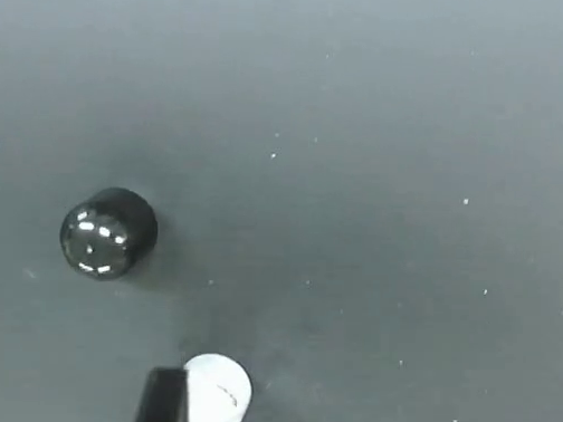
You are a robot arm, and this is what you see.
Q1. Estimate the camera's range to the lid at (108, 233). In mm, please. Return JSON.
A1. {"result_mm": 504}

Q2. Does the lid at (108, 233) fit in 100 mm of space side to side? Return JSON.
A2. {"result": true}

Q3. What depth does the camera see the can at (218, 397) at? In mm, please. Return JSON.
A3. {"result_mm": 524}

